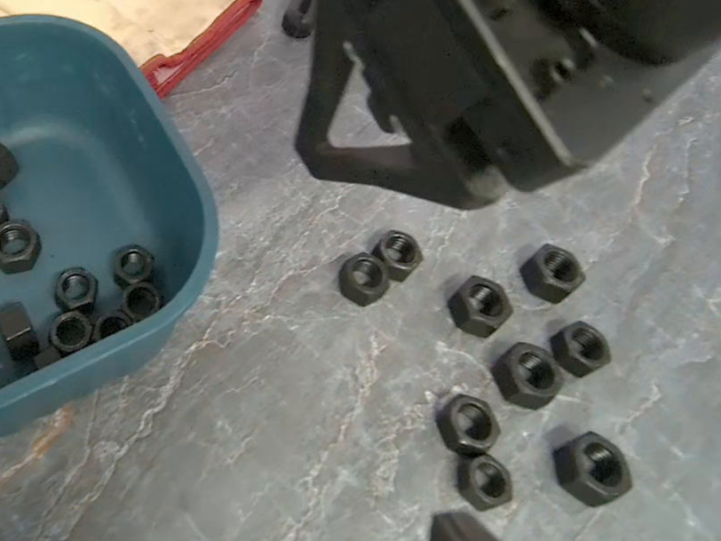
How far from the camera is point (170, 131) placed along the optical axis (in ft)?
0.772

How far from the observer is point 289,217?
317 millimetres

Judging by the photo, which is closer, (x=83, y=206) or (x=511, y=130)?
(x=511, y=130)

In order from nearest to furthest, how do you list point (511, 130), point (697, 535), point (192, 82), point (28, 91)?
point (511, 130) → point (28, 91) → point (697, 535) → point (192, 82)

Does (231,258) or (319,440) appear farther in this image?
(231,258)

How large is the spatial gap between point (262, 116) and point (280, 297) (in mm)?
110

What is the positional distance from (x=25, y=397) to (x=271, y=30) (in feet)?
0.937

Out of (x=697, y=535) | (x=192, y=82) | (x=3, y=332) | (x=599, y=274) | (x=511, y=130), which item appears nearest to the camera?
(x=511, y=130)

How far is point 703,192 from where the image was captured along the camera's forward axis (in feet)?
1.394

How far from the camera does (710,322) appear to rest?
0.374 meters

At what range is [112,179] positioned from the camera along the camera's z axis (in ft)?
0.933

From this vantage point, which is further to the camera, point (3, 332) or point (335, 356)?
point (335, 356)

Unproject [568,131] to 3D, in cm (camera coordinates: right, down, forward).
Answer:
(3.5, -2.4, 12.3)

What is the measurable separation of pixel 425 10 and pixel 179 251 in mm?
169

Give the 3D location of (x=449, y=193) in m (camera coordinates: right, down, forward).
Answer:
(0.018, -0.017, 0.148)

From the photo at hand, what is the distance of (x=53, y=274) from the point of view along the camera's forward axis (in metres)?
0.253

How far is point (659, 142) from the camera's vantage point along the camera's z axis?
1.438 ft

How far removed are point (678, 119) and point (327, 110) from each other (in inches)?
13.85

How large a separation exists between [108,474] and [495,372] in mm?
180

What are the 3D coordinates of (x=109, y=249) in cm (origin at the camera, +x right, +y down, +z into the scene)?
(-11.9, -0.8, 26.9)

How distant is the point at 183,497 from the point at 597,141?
190 millimetres

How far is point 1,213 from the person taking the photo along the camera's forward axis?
24.4cm

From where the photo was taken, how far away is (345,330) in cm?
29.8
